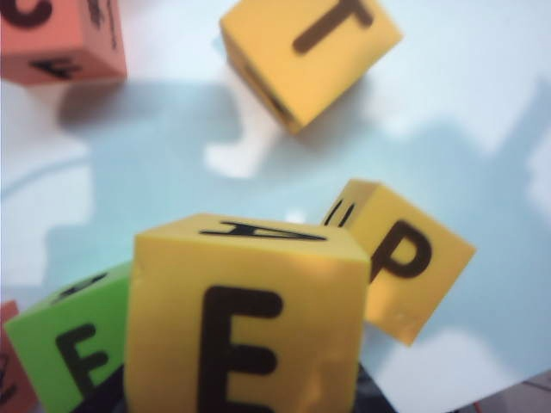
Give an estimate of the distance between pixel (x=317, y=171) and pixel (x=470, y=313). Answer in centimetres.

~11.7 centimetres

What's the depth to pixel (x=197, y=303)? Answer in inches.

~3.3 inches

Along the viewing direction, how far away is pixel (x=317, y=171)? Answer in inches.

~8.0 inches

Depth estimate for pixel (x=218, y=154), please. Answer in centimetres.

~19.8 centimetres

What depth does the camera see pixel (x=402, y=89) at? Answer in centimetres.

~20.0 centimetres

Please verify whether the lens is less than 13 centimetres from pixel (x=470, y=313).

nope

